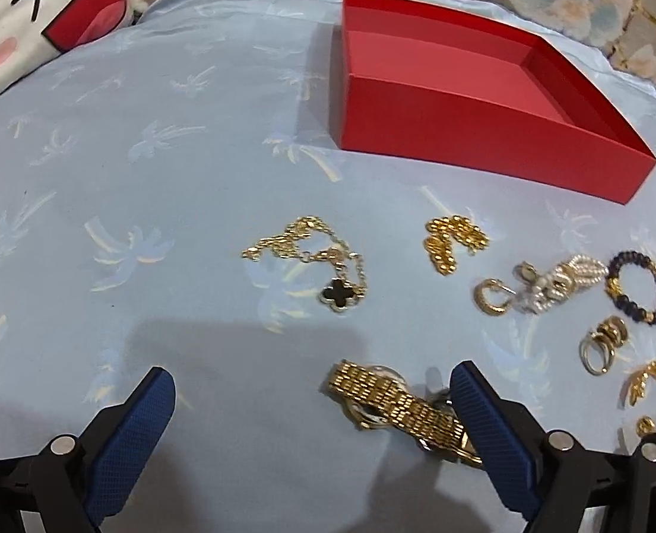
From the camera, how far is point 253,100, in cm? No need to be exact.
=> 24 centimetres
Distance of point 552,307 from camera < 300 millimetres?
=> Yes
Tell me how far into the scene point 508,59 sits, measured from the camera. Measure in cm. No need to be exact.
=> 35 centimetres
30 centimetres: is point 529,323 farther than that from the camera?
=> No
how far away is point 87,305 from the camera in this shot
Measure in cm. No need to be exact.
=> 13 centimetres
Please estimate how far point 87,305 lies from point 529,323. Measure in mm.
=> 195 millimetres
